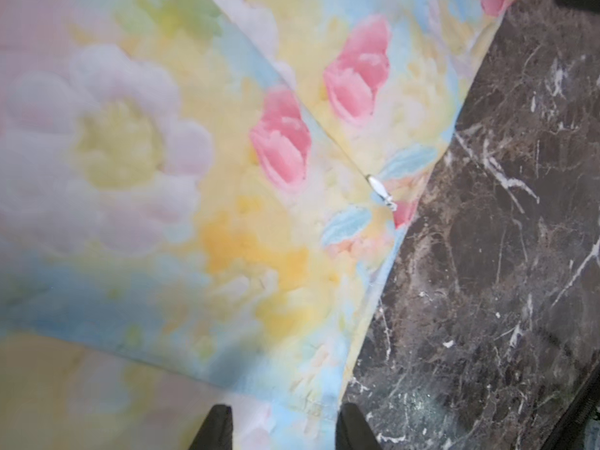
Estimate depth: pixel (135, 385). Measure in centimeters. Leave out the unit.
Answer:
9.5
